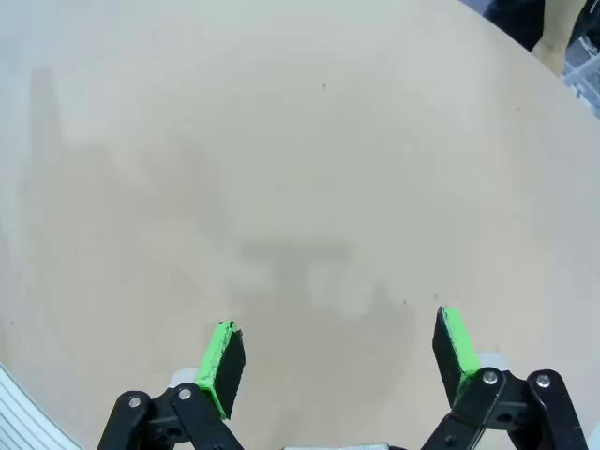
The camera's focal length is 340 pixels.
**Question:** Which is the more distant of point (x=242, y=320) and point (x=502, y=96)?
A. point (x=502, y=96)
B. point (x=242, y=320)
**Answer:** A

**Question:** what is distance between point (x=130, y=153) and point (x=134, y=49)
A. 63 millimetres
B. 37 millimetres
C. 110 millimetres
**Answer:** C

**Question:** What's the depth to point (x=302, y=300)?
A. 251 millimetres
B. 129 millimetres
C. 34 millimetres
D. 67 millimetres
**Answer:** A

**Question:** Work out how far point (x=134, y=49) is from the camera's viewpoint.
A. 119 millimetres
B. 259 millimetres
C. 563 millimetres
D. 1222 millimetres
**Answer:** B

**Question:** Estimate the distance from the camera to point (x=406, y=369).
A. 252 millimetres
B. 2195 millimetres
C. 1067 millimetres
D. 519 millimetres
**Answer:** A

**Question:** How far is it from point (x=302, y=300) over to point (x=502, y=96)?
A. 285 millimetres
B. 104 millimetres
C. 472 millimetres
D. 172 millimetres
**Answer:** A

**Question:** Find the distance between point (x=130, y=153) and the camera.
A. 502 millimetres
B. 1007 millimetres
C. 250 millimetres
D. 2023 millimetres
**Answer:** C

**Question:** Point (x=362, y=62) — depth?
A. 149 millimetres
B. 81 millimetres
C. 274 millimetres
D. 503 millimetres
**Answer:** C

